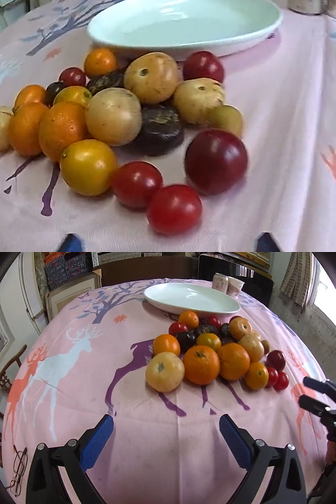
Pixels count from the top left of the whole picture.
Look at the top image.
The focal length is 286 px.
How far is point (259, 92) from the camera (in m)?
0.253
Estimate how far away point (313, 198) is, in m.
0.166
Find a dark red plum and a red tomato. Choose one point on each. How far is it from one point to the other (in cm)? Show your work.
Dark red plum: at (215, 163), depth ≈ 16.3 cm
Red tomato: at (174, 209), depth ≈ 15.4 cm
Offset across the image ≈ 3.4 cm
Depth offset = 16.3 - 15.4 = 0.9 cm
Total distance = √(offset across the image² + depth offset²) = √(3.4² + 0.9²) = 3.5 cm
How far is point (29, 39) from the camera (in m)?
0.455
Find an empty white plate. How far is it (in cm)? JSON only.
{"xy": [182, 19], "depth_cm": 39.0}
